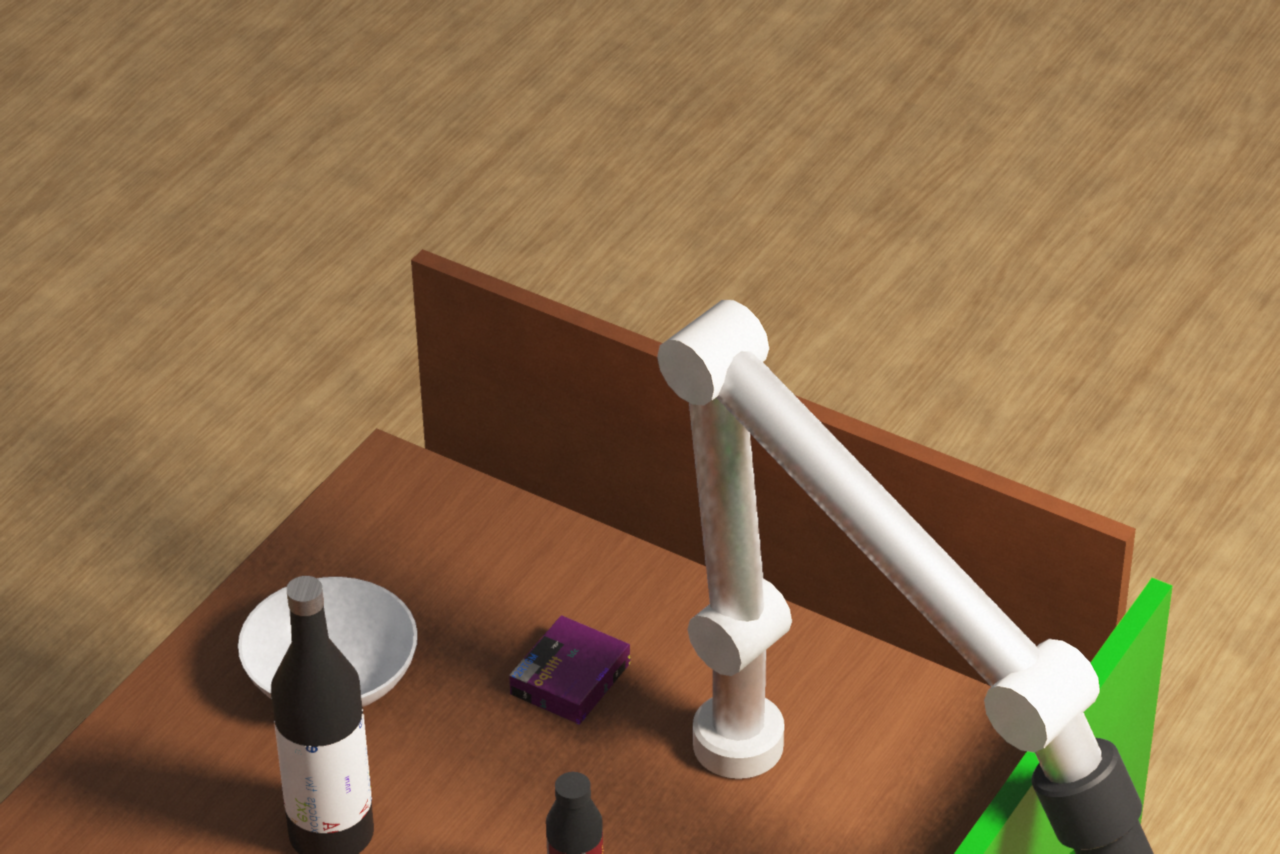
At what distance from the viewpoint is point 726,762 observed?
9.802ft

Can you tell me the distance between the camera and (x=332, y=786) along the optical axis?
287.2 centimetres

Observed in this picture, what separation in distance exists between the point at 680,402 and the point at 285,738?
1.935ft

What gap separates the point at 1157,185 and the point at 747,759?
188.4cm

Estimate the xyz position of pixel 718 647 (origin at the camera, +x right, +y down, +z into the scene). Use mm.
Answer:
(68, 191, 2905)

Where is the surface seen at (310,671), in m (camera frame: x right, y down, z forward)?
(-0.275, 0.204, 2.798)

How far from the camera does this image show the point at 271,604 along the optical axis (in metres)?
3.114

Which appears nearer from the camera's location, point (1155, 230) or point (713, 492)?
point (713, 492)

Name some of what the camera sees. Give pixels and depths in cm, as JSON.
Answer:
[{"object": "box", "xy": [570, 669], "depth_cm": 307.0}]

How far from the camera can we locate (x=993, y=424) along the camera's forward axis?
4.282 m

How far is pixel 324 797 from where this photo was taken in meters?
2.879

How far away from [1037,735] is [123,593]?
1737 mm

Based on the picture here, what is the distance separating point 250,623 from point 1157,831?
1.193 m

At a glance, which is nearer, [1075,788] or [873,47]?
[1075,788]

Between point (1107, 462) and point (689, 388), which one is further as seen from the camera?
point (1107, 462)

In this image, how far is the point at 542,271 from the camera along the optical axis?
452.2cm

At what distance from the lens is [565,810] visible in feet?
9.197

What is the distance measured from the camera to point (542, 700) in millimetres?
3062
